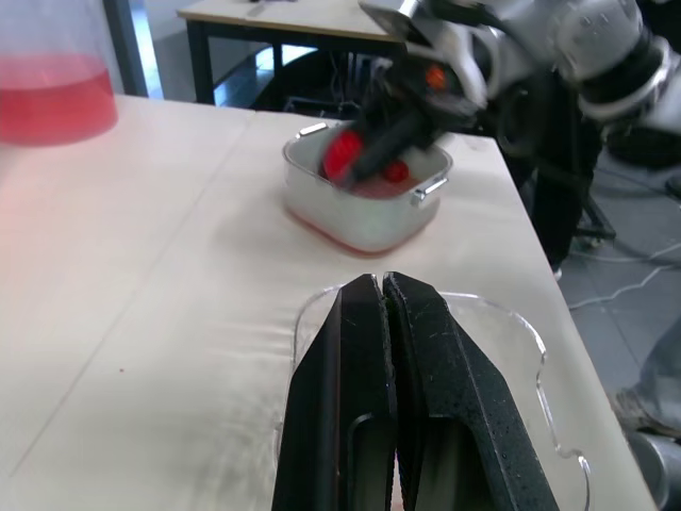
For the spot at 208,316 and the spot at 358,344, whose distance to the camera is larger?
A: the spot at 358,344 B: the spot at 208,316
B
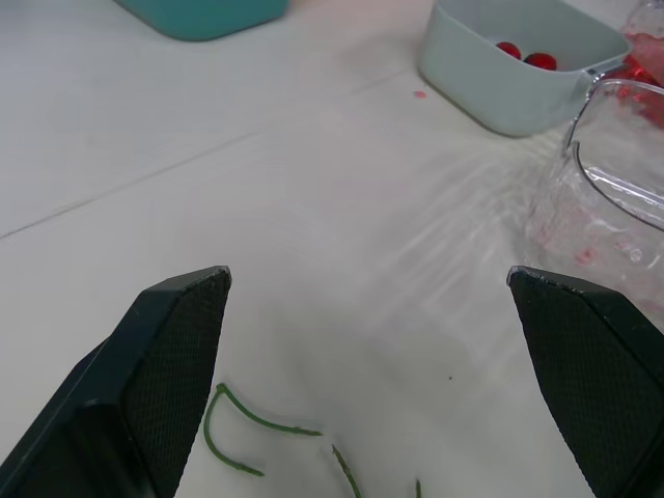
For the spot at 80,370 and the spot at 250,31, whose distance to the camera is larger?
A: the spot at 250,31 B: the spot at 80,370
A
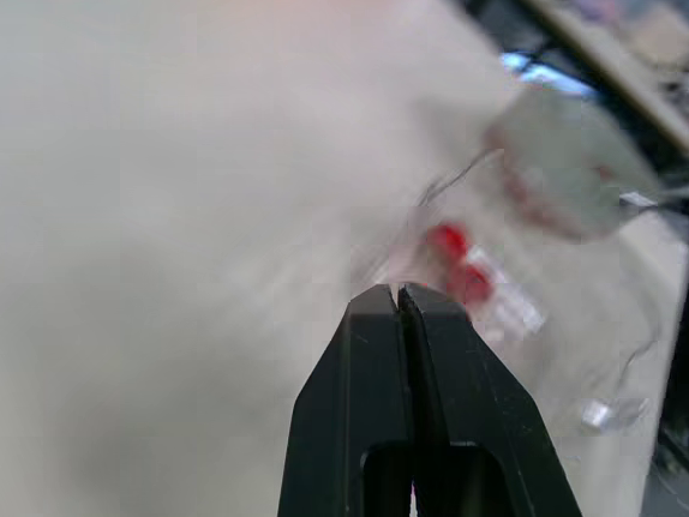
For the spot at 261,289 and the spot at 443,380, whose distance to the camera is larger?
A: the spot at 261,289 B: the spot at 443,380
A
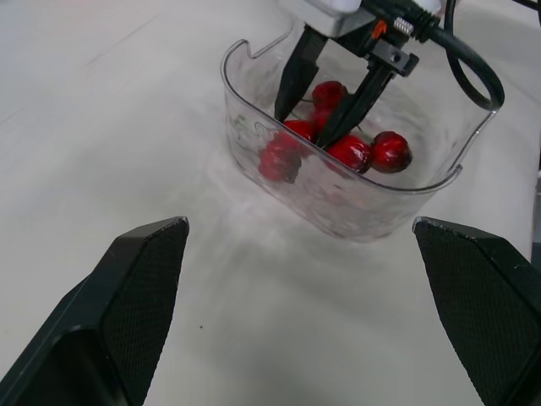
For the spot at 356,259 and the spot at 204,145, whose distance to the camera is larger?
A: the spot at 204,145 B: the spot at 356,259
A
